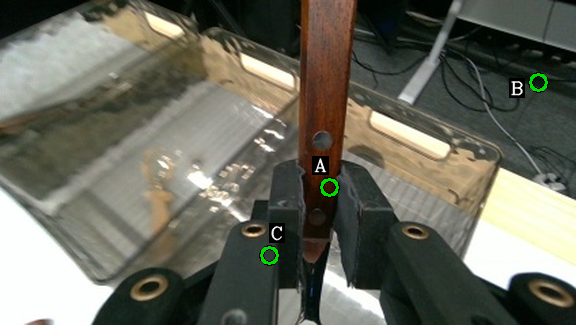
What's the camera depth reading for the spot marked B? 139.8 centimetres
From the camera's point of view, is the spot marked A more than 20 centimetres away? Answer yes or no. no
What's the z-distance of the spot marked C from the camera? 6.0 centimetres
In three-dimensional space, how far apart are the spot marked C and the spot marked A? 3.7 centimetres
